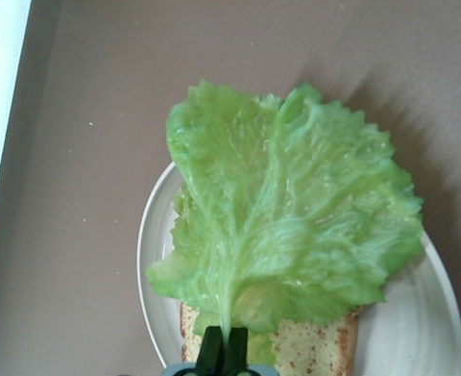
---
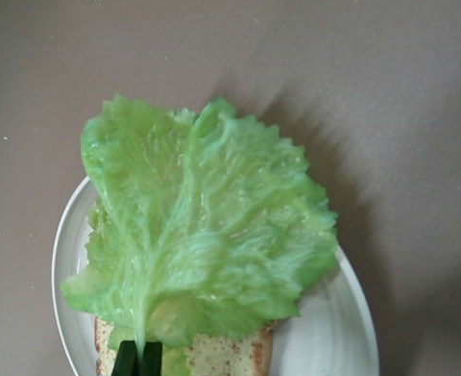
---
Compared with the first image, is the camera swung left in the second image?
No
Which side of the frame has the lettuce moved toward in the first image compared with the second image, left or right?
Right
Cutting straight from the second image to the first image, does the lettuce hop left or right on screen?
Right
